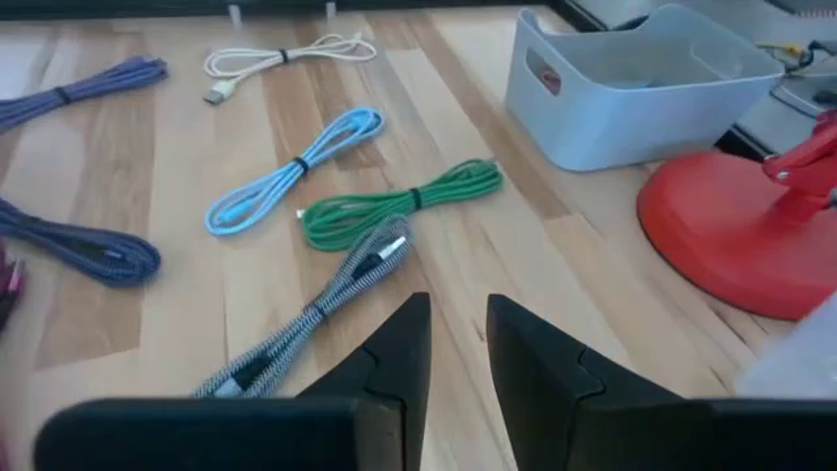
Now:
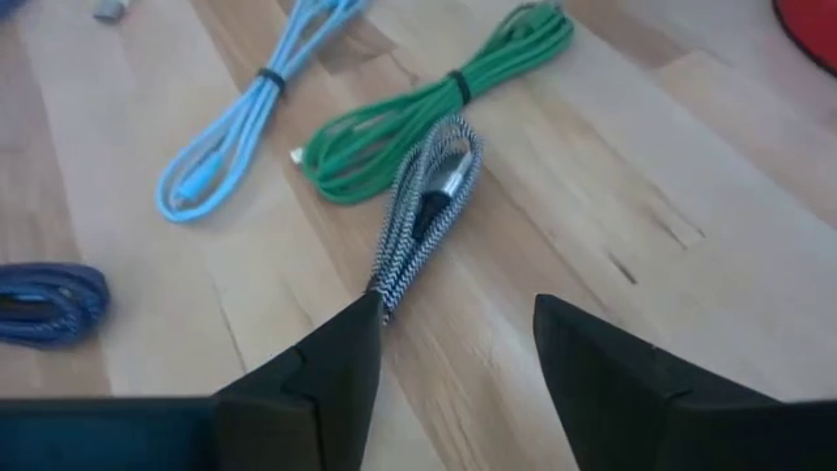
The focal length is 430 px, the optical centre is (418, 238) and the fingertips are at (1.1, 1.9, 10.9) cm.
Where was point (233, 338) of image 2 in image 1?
[225, 312]
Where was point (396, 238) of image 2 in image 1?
[342, 274]
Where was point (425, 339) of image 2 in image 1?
[341, 340]
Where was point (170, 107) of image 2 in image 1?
[231, 166]
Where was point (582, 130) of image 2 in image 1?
[486, 245]
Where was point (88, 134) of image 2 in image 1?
[176, 169]
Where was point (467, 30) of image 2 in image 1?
[434, 165]
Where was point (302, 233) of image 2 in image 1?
[287, 260]
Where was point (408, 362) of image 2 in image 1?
[325, 350]
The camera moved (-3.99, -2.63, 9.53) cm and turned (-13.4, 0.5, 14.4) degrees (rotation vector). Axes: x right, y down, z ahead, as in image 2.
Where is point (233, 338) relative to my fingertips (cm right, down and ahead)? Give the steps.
Same point in image 1: (225, 312)
Lens distortion: small
Corrected for the turn = (225, 312) rotated by (13.4, -0.5, -14.4) degrees = (237, 257)
Disparity in y = 257 − 338 = -81 px
Pixels from centre = 257 − 238 = 19 px
Depth = (focal length × move down − pixels from centre × move ahead) ÷ disparity = (430 × (-2.63) − 19 × 9.53) ÷ (-81) = (-1130.9 − 181.07) ÷ (-81) = -1311.97 ÷ (-81) = 16.2 cm
Right of the camera = (x − centre x) × depth ÷ focal length = (233 − 418) × 16.2 ÷ 430 = -7.0 cm
Down from the camera = (y − centre y) × depth ÷ focal length = (338 − 238) × 16.2 ÷ 430 = 3.8 cm
Offset = (right, down, depth) − fingertips = (-7.0, 3.8, 16.2) − (1.1, 1.9, 10.9) = (-8.1, 1.9, 5.3) cm
Would closing now pinch that exact spot? no
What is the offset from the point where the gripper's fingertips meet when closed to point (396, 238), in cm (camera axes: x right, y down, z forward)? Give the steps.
Same point in image 1: (342, 274)
Lens distortion: small
Corrected for the turn = (342, 274) rotated by (13.4, -0.5, -14.4) degrees = (337, 192)
Disparity in x = 337 − 396 = -59 px
Pixels from centre = 337 − 418 = -81 px
Depth = (focal length × move right − pixels from centre × move ahead) ÷ disparity = (430 × (-3.99) − (-81) × 9.53) ÷ (-59) = (-1715.7 − (-771.93)) ÷ (-59) = -943.77 ÷ (-59) = 16.0 cm
Right of the camera = (x − centre x) × depth ÷ focal length = (396 − 418) × 16.0 ÷ 430 = -0.8 cm
Down from the camera = (y − centre y) × depth ÷ focal length = (238 − 238) × 16.0 ÷ 430 = 0.0 cm
Offset = (right, down, depth) − fingertips = (-0.8, 0.0, 16.0) − (1.1, 1.9, 10.9) = (-1.9, -1.9, 5.1) cm
Would closing now pinch that exact spot? no
